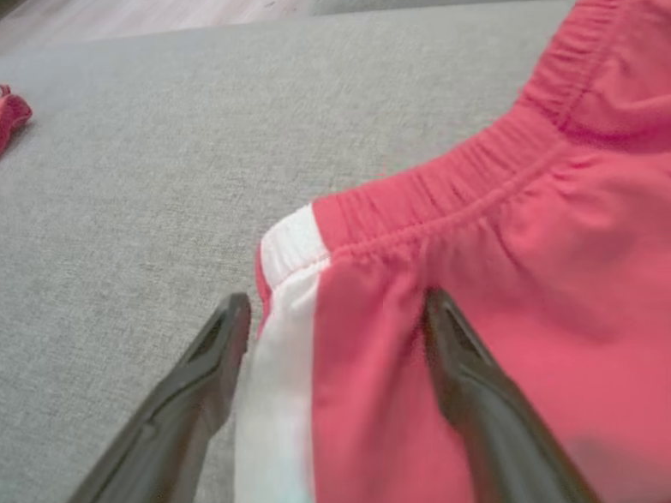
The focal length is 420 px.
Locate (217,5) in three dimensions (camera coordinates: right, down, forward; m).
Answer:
(-0.362, -0.753, 1.316)

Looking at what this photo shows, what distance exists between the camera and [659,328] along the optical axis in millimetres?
96

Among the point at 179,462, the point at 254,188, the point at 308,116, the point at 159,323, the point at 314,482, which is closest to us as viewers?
the point at 179,462

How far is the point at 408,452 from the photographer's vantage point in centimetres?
9.2

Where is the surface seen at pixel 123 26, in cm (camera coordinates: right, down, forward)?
(-69.4, -74.0, 139.6)

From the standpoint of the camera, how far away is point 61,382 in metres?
0.134

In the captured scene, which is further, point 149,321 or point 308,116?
point 308,116

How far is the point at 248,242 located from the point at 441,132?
8.4cm

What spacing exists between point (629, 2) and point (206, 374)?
0.155 meters

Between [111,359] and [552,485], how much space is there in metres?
0.128

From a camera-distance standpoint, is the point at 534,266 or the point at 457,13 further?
the point at 457,13

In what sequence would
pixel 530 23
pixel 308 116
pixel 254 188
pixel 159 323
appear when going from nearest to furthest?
pixel 159 323 < pixel 254 188 < pixel 308 116 < pixel 530 23

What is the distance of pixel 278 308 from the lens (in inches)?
3.90

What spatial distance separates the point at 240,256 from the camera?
0.147 m

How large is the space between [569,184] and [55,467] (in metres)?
0.165

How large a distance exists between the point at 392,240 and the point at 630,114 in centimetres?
7.8

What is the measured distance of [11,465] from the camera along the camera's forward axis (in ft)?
0.396

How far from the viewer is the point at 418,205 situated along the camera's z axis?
0.370ft

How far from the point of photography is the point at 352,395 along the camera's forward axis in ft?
0.309

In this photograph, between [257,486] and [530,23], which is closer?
[257,486]

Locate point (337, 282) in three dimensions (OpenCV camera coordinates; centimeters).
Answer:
(0.0, 0.7, 9.9)

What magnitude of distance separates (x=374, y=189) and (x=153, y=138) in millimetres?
143

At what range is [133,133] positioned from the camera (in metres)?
0.217
